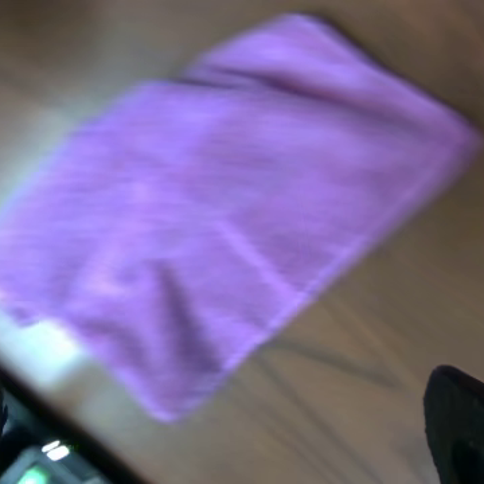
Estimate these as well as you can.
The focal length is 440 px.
The cloth: how long in centimetres? Round it. Answer: 29
I need the width of the cloth. I need it in centimetres. Round it. Answer: 19
Estimate depth: the cloth. I need it in centimetres. Round it. Answer: 30
